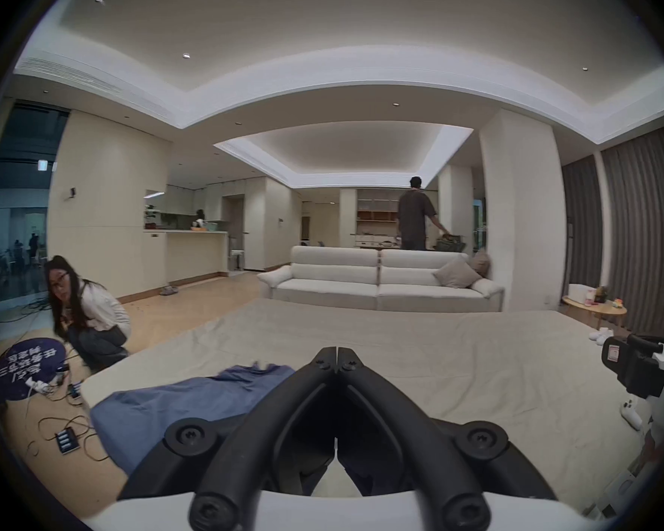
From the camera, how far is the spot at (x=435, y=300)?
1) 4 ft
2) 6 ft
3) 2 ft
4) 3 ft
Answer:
2) 6 ft
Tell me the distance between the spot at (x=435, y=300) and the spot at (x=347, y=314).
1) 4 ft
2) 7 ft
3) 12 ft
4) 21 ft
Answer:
1) 4 ft
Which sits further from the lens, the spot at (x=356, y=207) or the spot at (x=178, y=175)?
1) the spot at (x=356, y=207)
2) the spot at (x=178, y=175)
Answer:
1) the spot at (x=356, y=207)
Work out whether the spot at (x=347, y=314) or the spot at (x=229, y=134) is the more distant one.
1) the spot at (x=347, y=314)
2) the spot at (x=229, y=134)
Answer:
2) the spot at (x=229, y=134)
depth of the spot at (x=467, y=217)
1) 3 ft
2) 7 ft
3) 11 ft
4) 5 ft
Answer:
3) 11 ft
